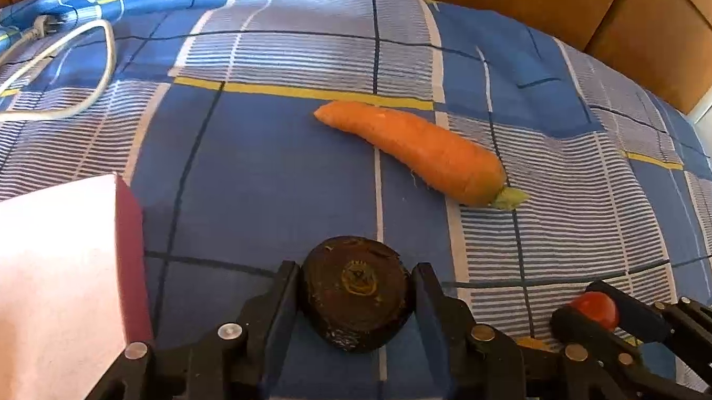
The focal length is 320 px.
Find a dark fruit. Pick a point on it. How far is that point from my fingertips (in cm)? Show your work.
Where the fingertips would meet: at (353, 269), depth ≈ 13.1 cm
Dark fruit: at (356, 300), depth ≈ 10.2 cm
Ahead = object depth − fingertip depth = 10.2 − 13.1 = -2.9 cm
Right of the fingertips ≈ 0.1 cm
Down from the fingertips ≈ 0.4 cm
Straight-line distance = √(ahead² + right² + down²) = √((-2.9)² + 0.1² + 0.4²) = 2.9 cm
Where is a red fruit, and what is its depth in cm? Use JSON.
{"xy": [597, 305], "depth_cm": 11.8}
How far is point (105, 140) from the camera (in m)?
0.14
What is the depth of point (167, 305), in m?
0.11
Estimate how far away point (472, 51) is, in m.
0.21
